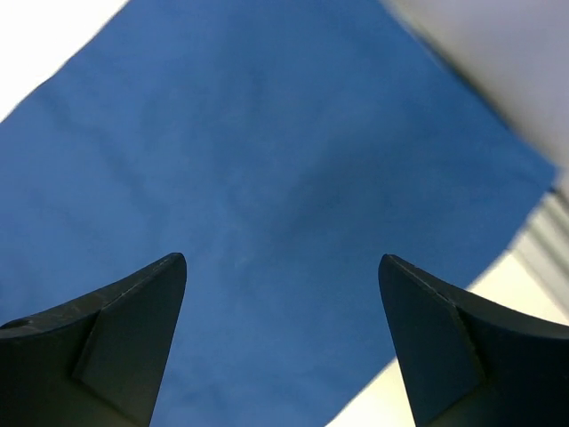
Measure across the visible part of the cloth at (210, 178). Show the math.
Real size ~ 37.3 cm
Opposite edges: (82, 50), (390, 358)
Size in the image = sqrt((390 - 82)**2 + (358 - 50)**2) = 436 px
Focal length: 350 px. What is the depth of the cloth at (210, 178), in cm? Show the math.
Distance from the camera = focal length * real size / size in the image = 350 * 37.3 / 436 = 29.9 cm
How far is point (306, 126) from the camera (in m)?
0.296
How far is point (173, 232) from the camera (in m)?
0.296
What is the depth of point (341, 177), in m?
0.297
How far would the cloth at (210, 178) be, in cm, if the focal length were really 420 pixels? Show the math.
Distance from the camera = focal length * real size / size in the image = 420 * 37.3 / 436 = 35.9 cm
